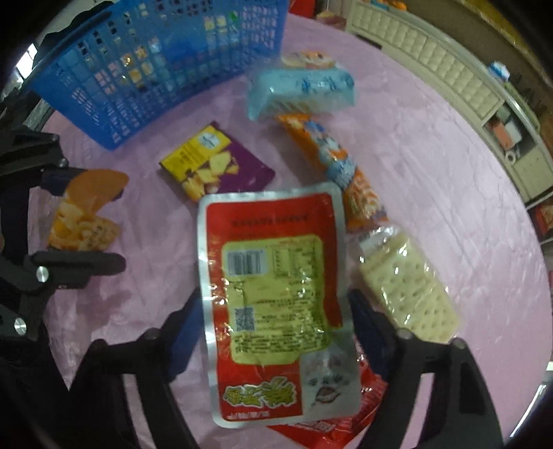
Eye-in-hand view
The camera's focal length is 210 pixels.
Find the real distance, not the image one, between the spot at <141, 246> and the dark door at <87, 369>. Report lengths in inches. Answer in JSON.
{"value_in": null}

